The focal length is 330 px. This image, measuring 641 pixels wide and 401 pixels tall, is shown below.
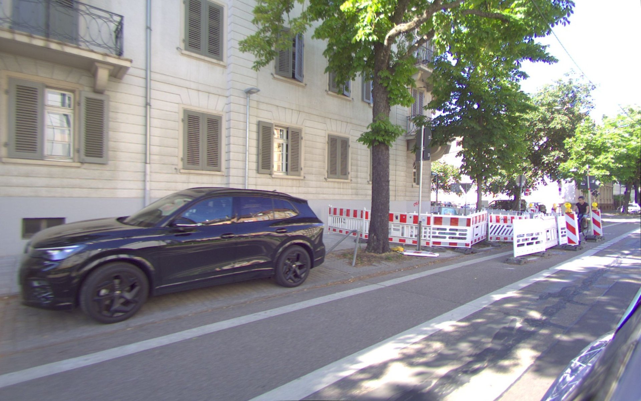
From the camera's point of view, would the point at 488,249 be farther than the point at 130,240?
Yes

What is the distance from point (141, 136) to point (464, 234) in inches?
488

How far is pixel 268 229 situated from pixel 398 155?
1194cm

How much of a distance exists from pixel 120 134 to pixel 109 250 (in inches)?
227

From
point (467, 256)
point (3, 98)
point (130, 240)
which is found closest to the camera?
point (130, 240)

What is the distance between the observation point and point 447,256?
917 cm

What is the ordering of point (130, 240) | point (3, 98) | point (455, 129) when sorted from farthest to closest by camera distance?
point (455, 129) → point (3, 98) → point (130, 240)

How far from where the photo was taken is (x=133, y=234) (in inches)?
163

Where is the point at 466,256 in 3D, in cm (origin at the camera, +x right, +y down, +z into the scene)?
(426, 162, 939)

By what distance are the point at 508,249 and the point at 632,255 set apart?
2.94m

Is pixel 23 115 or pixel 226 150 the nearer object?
pixel 23 115

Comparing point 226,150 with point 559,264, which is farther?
point 226,150

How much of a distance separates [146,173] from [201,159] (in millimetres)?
1598

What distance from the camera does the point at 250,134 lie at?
1074cm

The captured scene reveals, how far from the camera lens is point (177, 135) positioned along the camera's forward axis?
9.47 metres

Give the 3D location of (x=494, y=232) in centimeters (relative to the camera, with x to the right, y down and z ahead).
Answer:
(752, 144, 1397)

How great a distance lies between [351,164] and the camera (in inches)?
546

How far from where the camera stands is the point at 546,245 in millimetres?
9833

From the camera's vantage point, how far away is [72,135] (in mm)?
8026

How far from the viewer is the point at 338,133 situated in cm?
1336

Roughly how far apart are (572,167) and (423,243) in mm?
21015

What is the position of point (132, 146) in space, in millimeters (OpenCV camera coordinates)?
(-4847, -1276, 8759)

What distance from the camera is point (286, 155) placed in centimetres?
1194
